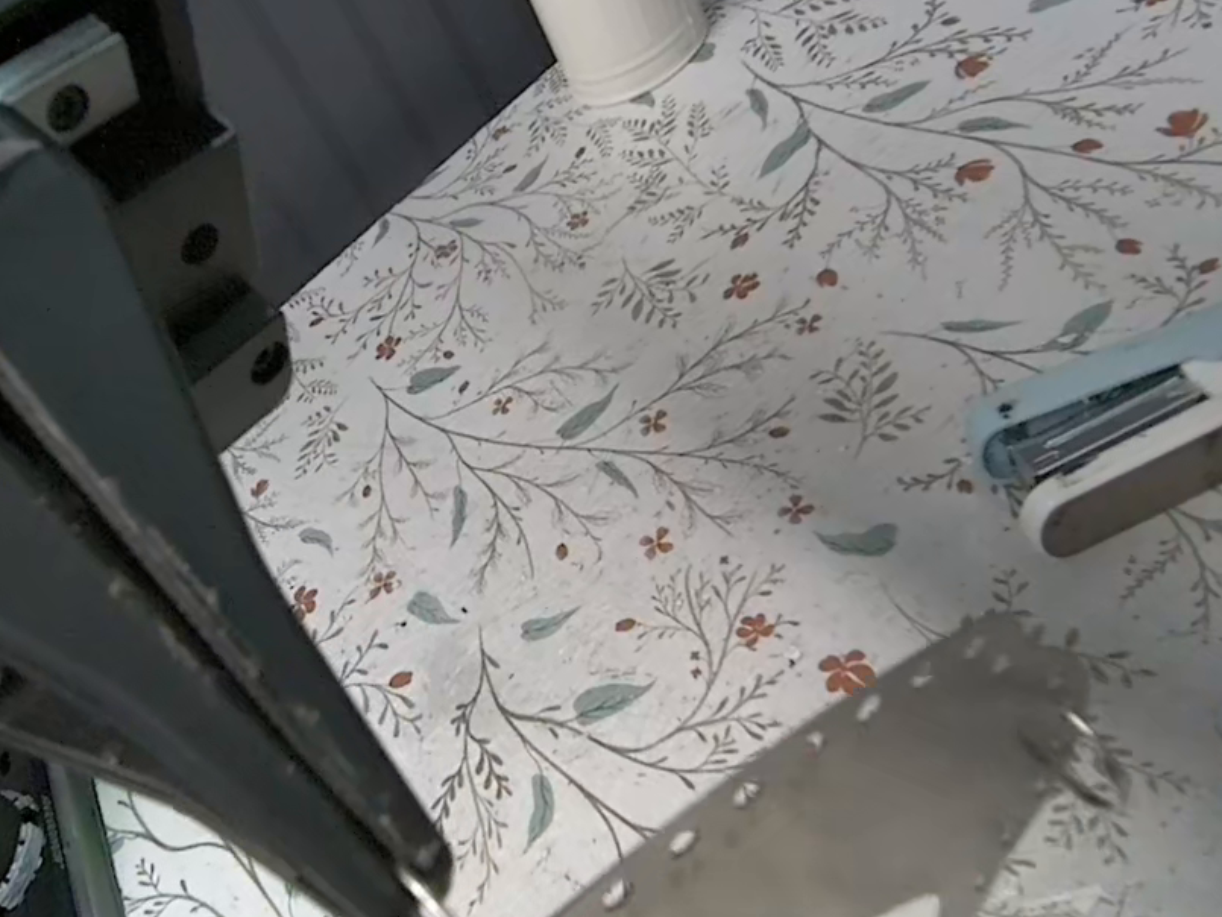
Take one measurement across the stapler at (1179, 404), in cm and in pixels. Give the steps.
Real size ≈ 4.8 cm
Endpoints: (1146, 334), (1218, 483)
Apparent size = √((1218 − 1146)² + (483 − 334)²) = 165 px
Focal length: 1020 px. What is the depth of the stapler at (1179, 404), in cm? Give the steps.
Depth = focal length × real size ÷ apparent size = 1020 × 4.8 ÷ 165 = 29.7 cm
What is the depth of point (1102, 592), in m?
0.311
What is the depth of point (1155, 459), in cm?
29.9
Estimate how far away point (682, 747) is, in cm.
34.9
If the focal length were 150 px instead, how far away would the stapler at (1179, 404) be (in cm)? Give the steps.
Depth = focal length × real size ÷ apparent size = 150 × 4.8 ÷ 165 = 4.4 cm
